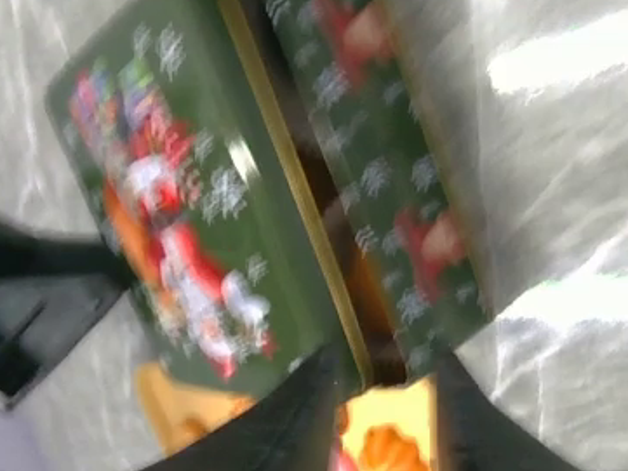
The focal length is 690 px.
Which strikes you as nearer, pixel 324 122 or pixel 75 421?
pixel 324 122

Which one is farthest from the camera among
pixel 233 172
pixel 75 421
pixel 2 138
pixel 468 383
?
pixel 75 421

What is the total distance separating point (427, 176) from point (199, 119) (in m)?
0.09

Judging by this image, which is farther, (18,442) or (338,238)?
(18,442)

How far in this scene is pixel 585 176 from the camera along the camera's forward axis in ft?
0.74

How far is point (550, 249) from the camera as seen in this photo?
24.6 centimetres

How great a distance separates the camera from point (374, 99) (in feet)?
0.81

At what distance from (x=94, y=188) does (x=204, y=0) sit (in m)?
0.14

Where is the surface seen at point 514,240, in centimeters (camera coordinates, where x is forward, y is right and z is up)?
(25.6, 7.7, -0.2)

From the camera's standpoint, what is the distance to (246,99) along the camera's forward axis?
0.808 ft

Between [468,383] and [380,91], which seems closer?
[468,383]

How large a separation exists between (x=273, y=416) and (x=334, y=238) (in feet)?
0.48

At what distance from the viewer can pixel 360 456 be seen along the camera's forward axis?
0.37m

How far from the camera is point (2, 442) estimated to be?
2.713 ft

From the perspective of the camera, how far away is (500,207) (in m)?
0.26

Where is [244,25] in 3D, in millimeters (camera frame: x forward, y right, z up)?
(238, -22, 70)

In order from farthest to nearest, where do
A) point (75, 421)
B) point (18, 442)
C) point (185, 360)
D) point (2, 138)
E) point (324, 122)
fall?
point (18, 442), point (75, 421), point (2, 138), point (185, 360), point (324, 122)

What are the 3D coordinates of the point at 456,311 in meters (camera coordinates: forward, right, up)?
(0.258, 0.055, -0.029)

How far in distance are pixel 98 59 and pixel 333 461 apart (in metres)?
0.22

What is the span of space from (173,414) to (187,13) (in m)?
0.36

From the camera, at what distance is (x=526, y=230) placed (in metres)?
0.25

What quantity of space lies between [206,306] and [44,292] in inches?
3.78

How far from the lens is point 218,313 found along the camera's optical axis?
11.67 inches
